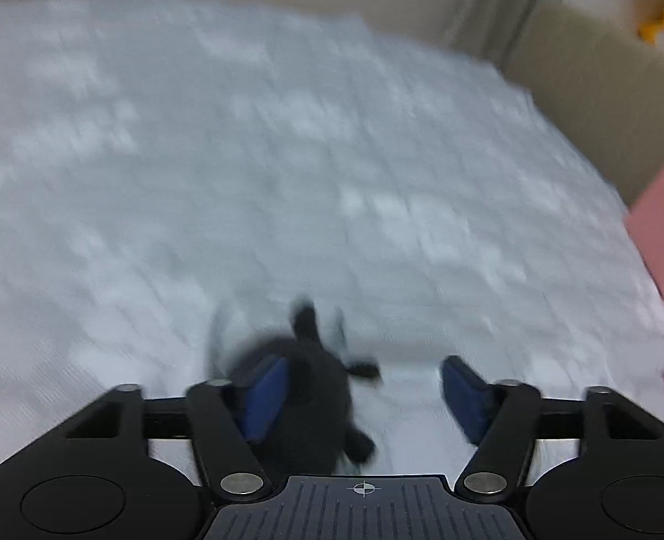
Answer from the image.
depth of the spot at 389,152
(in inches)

20.0

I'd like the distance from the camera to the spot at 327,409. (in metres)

0.182

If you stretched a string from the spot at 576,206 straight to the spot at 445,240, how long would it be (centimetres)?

32.6

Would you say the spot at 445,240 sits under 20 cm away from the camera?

No

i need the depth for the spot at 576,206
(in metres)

0.571

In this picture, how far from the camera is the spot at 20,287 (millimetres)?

241

